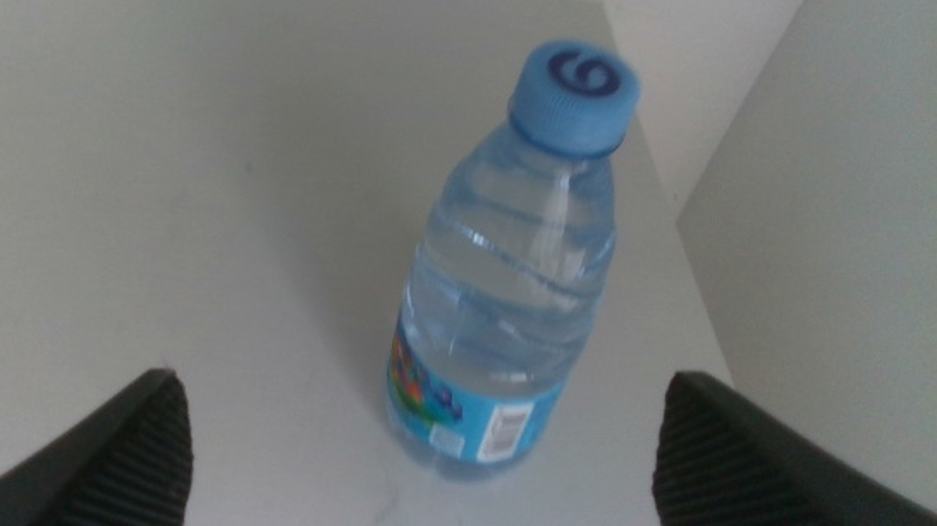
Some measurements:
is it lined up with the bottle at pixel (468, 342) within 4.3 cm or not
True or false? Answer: false
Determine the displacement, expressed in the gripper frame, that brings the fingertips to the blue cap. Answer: right: 4.3 cm, up: 3.0 cm, forward: 10.1 cm
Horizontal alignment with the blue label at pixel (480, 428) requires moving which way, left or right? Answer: right
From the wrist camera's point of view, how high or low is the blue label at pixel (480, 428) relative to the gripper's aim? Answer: down: 8.8 cm
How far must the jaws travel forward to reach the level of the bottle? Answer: 11.9 cm
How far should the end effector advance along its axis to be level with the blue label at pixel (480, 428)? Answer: 12.2 cm
